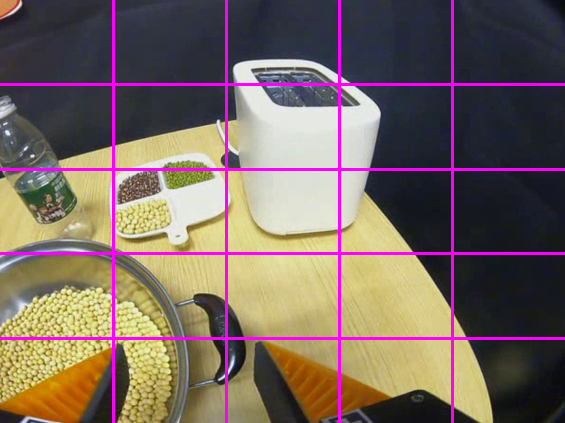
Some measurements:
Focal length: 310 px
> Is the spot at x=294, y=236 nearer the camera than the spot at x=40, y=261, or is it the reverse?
spot at x=40, y=261
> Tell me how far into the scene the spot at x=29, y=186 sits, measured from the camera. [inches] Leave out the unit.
9.3
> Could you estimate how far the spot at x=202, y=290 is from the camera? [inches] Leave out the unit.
11.4
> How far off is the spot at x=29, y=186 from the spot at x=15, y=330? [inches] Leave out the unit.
6.9
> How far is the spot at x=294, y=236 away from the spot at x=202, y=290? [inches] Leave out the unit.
4.9
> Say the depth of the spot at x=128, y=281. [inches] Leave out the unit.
9.4
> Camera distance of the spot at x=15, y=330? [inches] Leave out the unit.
8.0
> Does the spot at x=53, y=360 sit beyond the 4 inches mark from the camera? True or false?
True.
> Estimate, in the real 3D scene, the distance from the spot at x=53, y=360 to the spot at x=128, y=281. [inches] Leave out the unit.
4.5
